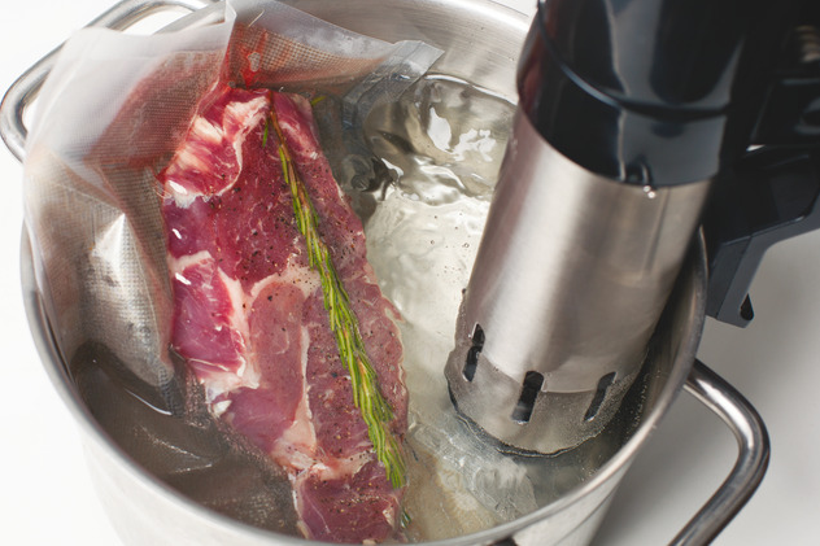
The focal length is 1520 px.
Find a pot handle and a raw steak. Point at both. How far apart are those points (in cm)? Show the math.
Pot handle: pixel (105, 20), depth ≈ 55.7 cm
Raw steak: pixel (280, 308), depth ≈ 55.6 cm
Difference across the image ≈ 12.3 cm
Depth difference = 55.7 - 55.6 = 0.1 cm
Straight-line distance = sqrt(difference across the image^2 + depth difference^2) = sqrt(12.3^2 + 0.1^2) = 12.3 cm
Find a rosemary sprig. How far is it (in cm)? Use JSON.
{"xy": [340, 318], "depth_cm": 55.7}
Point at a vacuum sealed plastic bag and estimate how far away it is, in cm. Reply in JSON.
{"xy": [130, 254], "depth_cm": 54.3}
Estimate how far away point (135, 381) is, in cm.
55.8
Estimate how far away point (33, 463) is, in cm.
61.1
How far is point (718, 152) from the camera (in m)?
0.432
